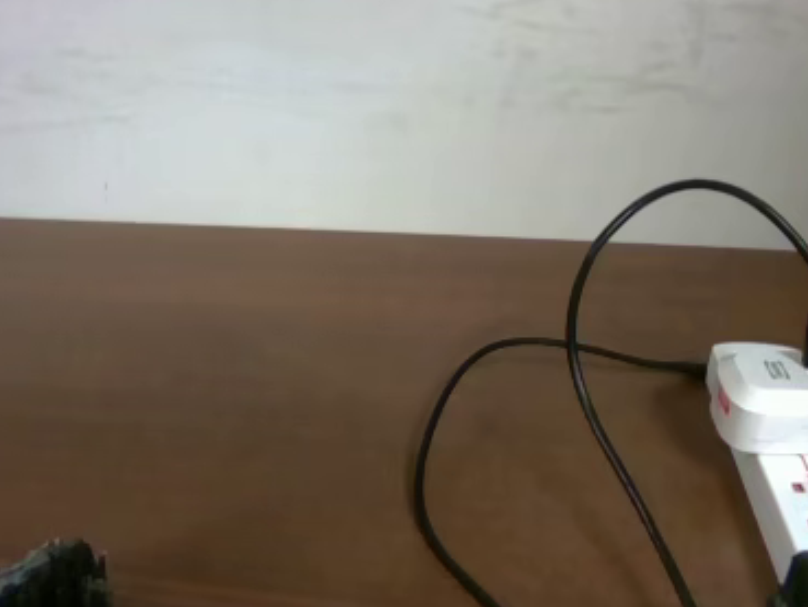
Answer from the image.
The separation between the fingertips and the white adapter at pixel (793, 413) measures 28.5 cm.
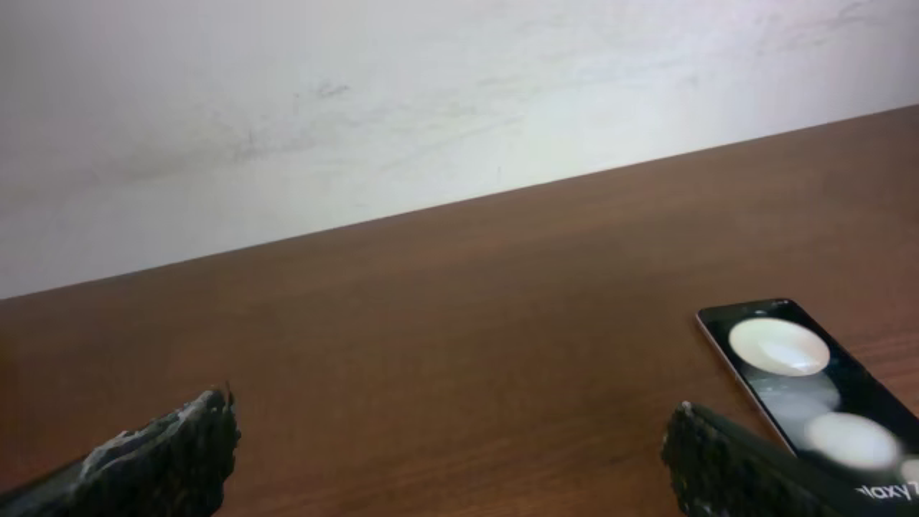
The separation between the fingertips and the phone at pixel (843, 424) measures 27.4 cm.
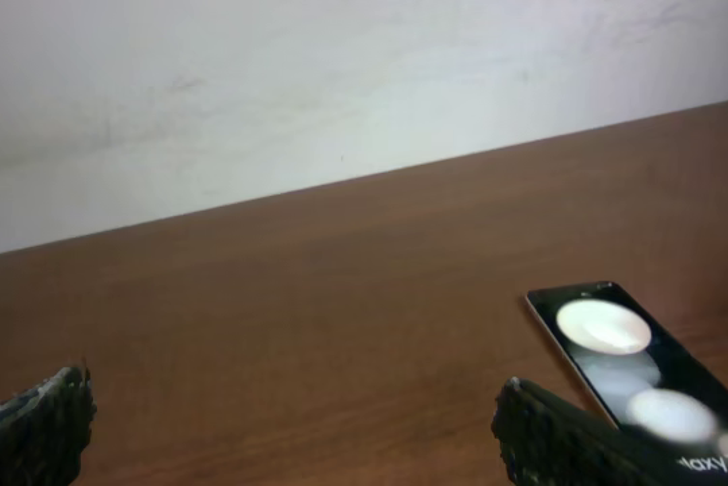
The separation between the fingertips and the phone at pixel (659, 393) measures 27.7 cm.
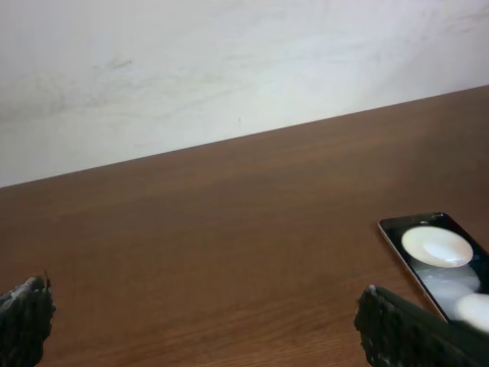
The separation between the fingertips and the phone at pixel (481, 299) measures 27.6 cm.
